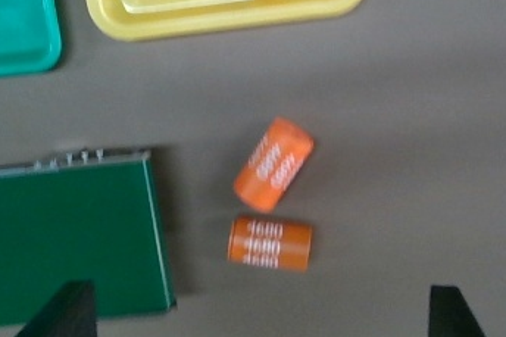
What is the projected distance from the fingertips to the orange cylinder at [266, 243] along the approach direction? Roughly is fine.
approx. 39 cm
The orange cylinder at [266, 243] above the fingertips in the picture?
yes
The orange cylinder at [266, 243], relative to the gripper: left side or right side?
left
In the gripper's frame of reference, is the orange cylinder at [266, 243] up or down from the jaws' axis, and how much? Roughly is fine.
down 14 cm
